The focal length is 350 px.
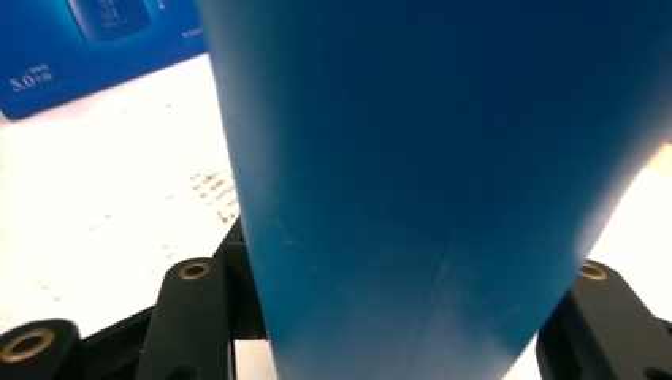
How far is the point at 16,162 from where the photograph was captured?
28.9cm

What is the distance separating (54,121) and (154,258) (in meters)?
0.22

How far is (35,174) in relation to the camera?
278 mm

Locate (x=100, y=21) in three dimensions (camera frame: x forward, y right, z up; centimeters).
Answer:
(33.4, -22.9, 16.4)

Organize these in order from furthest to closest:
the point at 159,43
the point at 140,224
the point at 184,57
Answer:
the point at 184,57, the point at 159,43, the point at 140,224

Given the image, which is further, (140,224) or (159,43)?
(159,43)

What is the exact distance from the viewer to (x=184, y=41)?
1.315 feet

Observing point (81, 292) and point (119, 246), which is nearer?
point (81, 292)

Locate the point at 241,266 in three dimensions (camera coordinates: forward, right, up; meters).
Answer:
(0.084, -0.023, -0.019)

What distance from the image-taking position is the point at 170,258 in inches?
8.76

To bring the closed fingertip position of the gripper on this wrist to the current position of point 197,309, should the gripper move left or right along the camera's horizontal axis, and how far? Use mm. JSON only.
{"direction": "left", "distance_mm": 34}

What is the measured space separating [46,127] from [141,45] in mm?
126

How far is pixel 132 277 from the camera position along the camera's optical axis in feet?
0.70

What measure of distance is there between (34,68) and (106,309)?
262 mm

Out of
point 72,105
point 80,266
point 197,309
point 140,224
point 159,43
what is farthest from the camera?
point 159,43

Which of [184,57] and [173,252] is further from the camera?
[184,57]

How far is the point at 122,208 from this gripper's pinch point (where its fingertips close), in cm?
21.8

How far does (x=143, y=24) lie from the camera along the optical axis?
0.36 metres

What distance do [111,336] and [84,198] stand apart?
0.24 metres

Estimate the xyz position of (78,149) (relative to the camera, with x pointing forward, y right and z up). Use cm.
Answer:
(30.0, -22.6, 3.5)

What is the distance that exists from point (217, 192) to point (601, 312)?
0.24 m

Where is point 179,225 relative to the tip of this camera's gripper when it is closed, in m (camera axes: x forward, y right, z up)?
(0.129, -0.118, -0.019)

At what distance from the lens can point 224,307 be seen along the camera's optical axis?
0.07 m

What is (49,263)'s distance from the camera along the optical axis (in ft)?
0.72

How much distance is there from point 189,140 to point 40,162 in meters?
0.12

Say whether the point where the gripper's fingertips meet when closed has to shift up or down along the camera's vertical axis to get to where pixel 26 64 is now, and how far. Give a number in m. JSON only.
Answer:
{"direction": "up", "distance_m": 0.121}

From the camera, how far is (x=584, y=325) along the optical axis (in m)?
0.06
